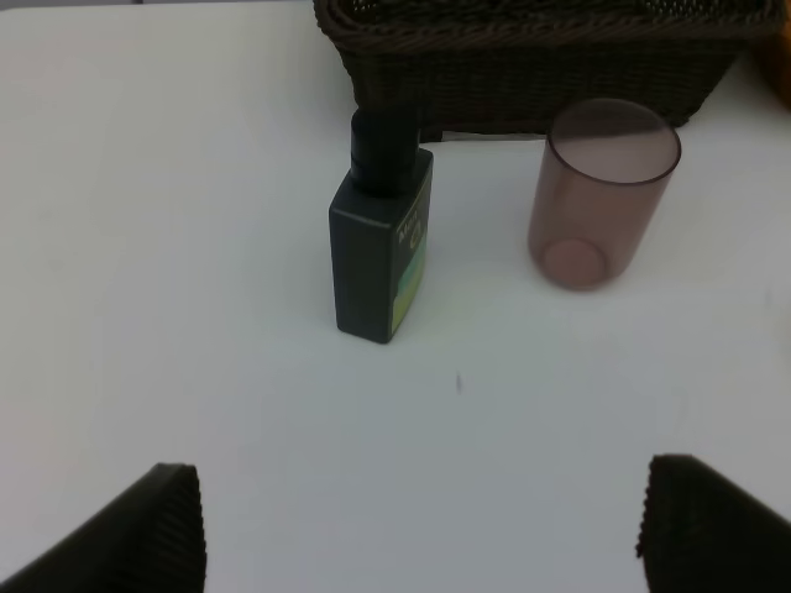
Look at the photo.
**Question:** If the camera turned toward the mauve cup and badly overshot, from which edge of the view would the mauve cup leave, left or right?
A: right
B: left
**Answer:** B

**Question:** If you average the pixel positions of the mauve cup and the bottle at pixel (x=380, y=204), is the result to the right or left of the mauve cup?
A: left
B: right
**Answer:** A

